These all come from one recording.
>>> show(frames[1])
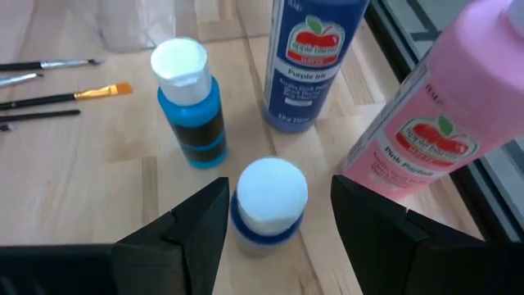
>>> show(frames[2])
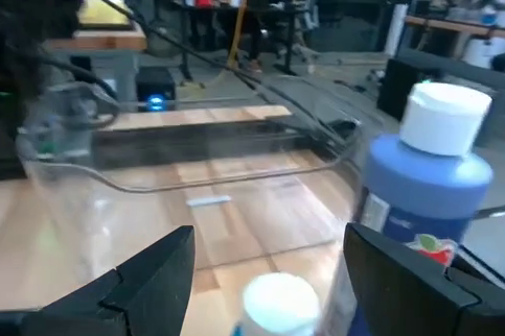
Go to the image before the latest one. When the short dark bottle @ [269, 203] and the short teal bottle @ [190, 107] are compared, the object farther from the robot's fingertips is the short teal bottle.
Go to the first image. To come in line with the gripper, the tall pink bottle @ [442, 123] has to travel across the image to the left.
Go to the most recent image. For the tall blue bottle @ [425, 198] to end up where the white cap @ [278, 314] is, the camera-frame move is 2.3 in to the left, 1.5 in down and 0.6 in back.
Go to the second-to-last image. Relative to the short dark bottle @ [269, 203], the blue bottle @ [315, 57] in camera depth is farther.
